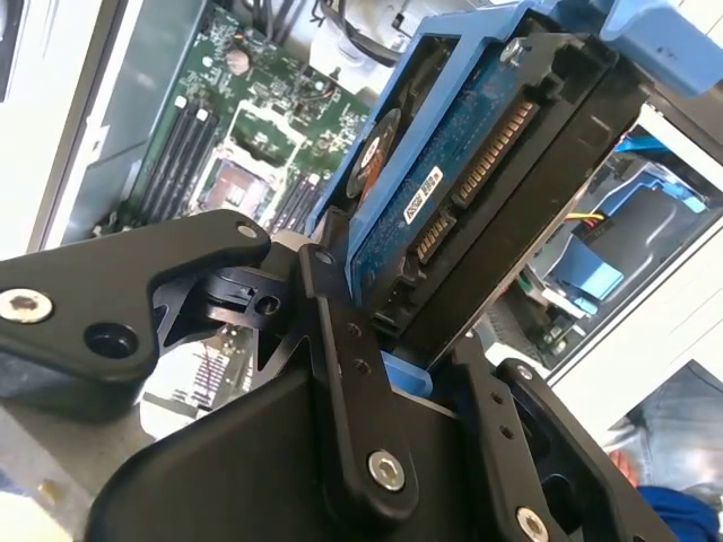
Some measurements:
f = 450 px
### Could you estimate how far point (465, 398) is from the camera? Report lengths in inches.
3.8 in, roughly.

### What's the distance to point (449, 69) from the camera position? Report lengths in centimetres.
That's 12.2 cm.

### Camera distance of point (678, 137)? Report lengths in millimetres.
I'd estimate 289 mm.

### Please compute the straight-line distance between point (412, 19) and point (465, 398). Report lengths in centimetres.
Estimated: 30.1 cm.

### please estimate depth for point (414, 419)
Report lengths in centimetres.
Roughly 8.7 cm from the viewpoint.

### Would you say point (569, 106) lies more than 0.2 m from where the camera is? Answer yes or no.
no

